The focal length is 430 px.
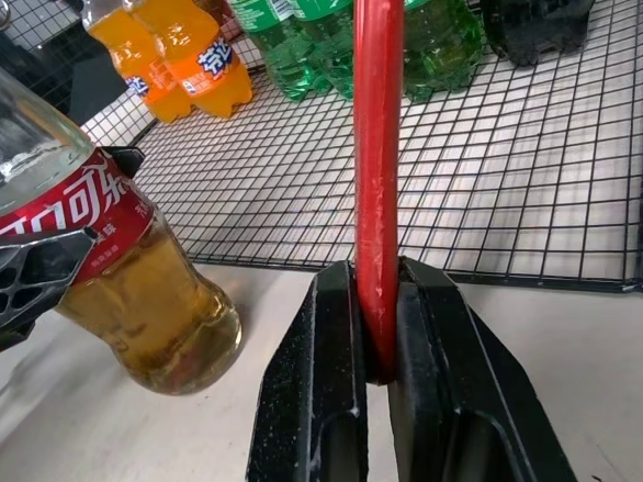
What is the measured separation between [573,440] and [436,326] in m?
0.09

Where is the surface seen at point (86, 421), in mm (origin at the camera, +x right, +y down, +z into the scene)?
(-123, 94, 227)

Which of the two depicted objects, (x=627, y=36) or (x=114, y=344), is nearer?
(x=114, y=344)

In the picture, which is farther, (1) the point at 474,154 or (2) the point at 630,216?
(1) the point at 474,154

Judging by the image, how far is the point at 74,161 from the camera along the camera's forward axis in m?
0.15

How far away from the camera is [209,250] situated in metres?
0.27

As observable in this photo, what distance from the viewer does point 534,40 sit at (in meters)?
0.23

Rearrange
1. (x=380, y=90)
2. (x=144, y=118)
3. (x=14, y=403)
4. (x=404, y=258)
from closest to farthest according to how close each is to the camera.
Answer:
(x=380, y=90) < (x=404, y=258) < (x=14, y=403) < (x=144, y=118)

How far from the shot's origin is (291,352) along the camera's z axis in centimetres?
6.8

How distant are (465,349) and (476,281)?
0.12 metres

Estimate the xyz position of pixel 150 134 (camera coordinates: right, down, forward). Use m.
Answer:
(-0.197, -0.123, 0.497)

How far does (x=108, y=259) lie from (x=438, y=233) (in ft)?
0.45

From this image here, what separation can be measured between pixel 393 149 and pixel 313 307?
0.097 ft

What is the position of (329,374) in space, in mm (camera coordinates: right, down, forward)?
(1, 19, 61)

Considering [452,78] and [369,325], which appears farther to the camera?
[452,78]

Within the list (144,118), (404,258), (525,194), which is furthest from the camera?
(144,118)

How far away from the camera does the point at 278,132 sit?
13.72 inches

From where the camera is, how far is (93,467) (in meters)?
0.20

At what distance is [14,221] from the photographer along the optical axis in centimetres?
13.7

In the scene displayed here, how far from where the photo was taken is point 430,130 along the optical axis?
0.846 ft

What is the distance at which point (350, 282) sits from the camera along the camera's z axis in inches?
3.17

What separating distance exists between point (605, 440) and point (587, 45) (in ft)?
0.73

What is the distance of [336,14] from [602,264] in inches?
8.27
